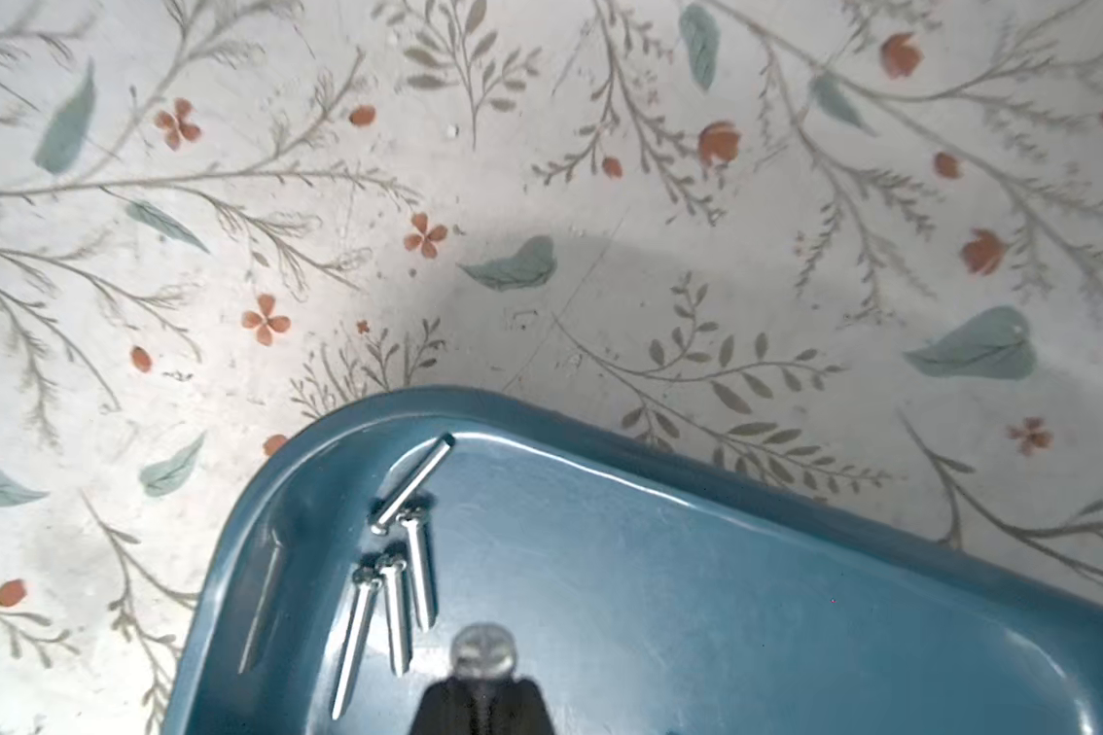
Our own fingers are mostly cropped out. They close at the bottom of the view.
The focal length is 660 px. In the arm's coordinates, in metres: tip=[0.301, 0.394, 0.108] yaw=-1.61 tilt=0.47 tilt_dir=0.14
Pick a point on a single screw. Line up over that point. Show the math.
Single screw: pixel (482, 648)
Going straight down, the gripper lands at: (527, 528)
Gap right in the image ≈ -0.002 m
Gap up in the image ≈ 0.008 m, after correcting for the viewing angle (in raw pixels, the point is below the landing spot)
Image right, in the arm's axes = (cos(yaw), sin(yaw)) = (cos(-1.61), sin(-1.61)) = (-0.039, -0.999)
Image up, in the arm's axes = (-sin(yaw), cos(yaw)) = (0.999, -0.039)
Move = gap right × image right + gap up × image up = -0.002 × (-0.039, -0.999) + 0.008 × (0.999, -0.039) = (0.008, 0.002) m
Goal = tip + move = (0.301, 0.394) + (0.008, 0.002) = (0.309, 0.396) m
Length of the move = √(0.008² + 0.002²) = 0.008 m
Lined up before moving (within 0.02 m)? 0.008 < 0.02, so yes
